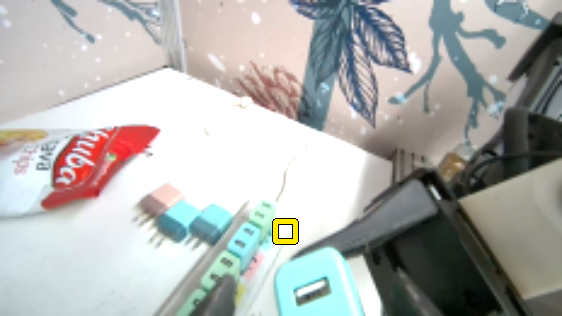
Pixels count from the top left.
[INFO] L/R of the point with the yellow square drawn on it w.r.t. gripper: Left
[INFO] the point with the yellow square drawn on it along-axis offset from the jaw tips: 200 mm
